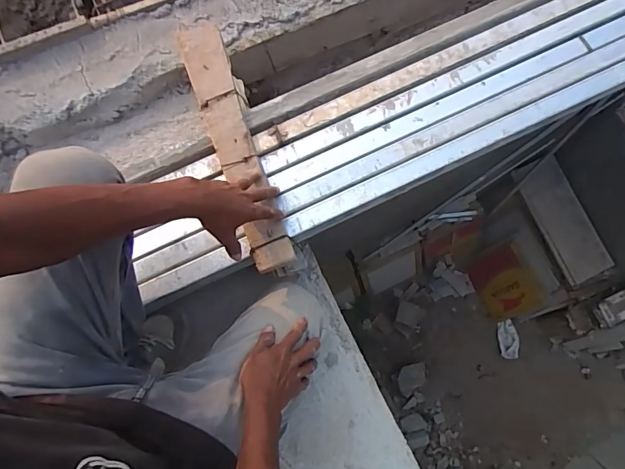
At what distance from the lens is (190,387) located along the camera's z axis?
0.591 metres

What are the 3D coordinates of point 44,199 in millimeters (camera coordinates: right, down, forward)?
(-254, -33, 419)

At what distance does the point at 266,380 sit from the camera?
1.910 feet

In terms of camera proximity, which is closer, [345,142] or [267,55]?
[345,142]

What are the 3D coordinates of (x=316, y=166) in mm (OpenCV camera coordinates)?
(9, -122, 743)

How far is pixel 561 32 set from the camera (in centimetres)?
77.6

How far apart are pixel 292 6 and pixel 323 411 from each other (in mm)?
855

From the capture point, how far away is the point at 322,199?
72.6cm

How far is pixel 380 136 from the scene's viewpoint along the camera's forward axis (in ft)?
2.440

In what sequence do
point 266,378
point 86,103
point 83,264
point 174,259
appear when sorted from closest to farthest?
point 83,264, point 266,378, point 174,259, point 86,103

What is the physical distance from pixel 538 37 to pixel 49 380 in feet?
3.178

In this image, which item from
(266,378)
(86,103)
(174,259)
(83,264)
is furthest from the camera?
(86,103)

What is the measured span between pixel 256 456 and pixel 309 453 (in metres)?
0.353

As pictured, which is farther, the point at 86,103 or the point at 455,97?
the point at 86,103

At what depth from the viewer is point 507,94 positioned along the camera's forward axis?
2.440ft

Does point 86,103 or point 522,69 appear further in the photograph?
point 86,103

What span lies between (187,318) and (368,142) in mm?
476

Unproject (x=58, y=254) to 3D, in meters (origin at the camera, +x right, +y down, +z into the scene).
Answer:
(-0.251, 0.020, 0.437)

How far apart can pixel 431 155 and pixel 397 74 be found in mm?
172

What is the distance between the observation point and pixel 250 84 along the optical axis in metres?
1.024

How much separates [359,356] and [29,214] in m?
0.589

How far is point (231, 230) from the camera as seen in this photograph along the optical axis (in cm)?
60.2

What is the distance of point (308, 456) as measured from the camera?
2.548 ft
